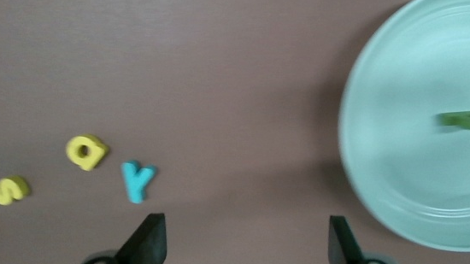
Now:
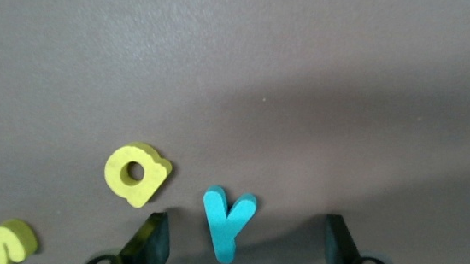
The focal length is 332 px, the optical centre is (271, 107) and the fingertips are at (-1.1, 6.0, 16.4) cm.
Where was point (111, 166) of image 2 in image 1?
[70, 146]
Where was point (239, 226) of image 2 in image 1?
[142, 182]
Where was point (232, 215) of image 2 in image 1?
[138, 176]
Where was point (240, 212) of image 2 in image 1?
[143, 175]
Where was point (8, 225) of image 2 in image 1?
[10, 178]
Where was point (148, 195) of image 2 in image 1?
[93, 164]
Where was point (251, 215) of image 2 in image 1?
[151, 177]
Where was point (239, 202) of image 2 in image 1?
[142, 169]
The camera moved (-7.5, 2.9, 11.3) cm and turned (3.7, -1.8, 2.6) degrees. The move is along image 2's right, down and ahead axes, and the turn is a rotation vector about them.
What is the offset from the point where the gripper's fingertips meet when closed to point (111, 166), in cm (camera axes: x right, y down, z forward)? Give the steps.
Same point in image 1: (70, 146)
Lens distortion: small
Corrected for the turn = (70, 146) rotated by (-3.7, 1.8, -2.6) degrees = (84, 176)
Disparity in x = 84 - 111 = -27 px
Pixels from centre = 84 - 271 = -187 px
Depth = (focal length * move right - pixels from centre * move ahead) / disparity = (332 * (-7.5) - (-187) * 11.3) / (-27) = (-2490 - (-2113.1)) / (-27) = -376.9 / (-27) = 14.0 cm
Right of the camera = (x - centre x) * depth / focal length = (111 - 271) * 14.0 / 332 = -6.7 cm
Down from the camera = (y - centre y) * depth / focal length = (166 - 107) * 14.0 / 332 = 2.5 cm
Offset = (right, down, depth) - fingertips = (-6.7, 2.5, 14.0) - (-1.1, 6.0, 16.4) = (-5.6, -3.5, -2.4) cm
Between the fingers? no
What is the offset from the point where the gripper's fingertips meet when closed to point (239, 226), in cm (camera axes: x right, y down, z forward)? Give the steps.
Same point in image 1: (142, 182)
Lens distortion: small
Corrected for the turn = (142, 182) rotated by (-3.7, 1.8, -2.6) degrees = (156, 210)
Disparity in x = 156 - 239 = -83 px
Pixels from centre = 156 - 271 = -115 px
Depth = (focal length * move right - pixels from centre * move ahead) / disparity = (332 * (-7.5) - (-115) * 11.3) / (-83) = (-2490 - (-1299.5)) / (-83) = -1190.5 / (-83) = 14.3 cm
Right of the camera = (x - centre x) * depth / focal length = (239 - 271) * 14.3 / 332 = -1.4 cm
Down from the camera = (y - centre y) * depth / focal length = (226 - 107) * 14.3 / 332 = 5.1 cm
Offset = (right, down, depth) - fingertips = (-1.4, 5.1, 14.3) - (-1.1, 6.0, 16.4) = (-0.3, -0.9, -2.1) cm
Between the fingers? maybe
